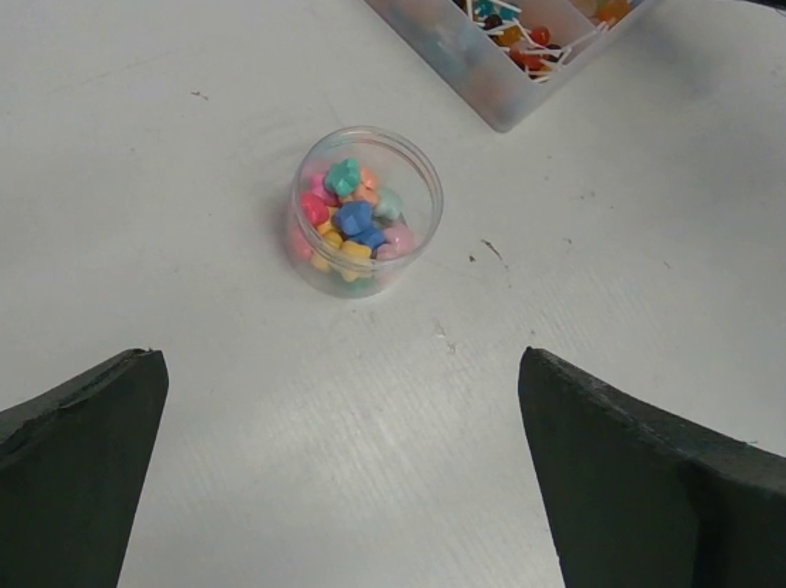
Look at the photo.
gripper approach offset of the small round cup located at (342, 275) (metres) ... 0.15
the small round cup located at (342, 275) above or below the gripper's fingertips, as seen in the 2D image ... above
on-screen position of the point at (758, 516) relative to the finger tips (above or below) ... below
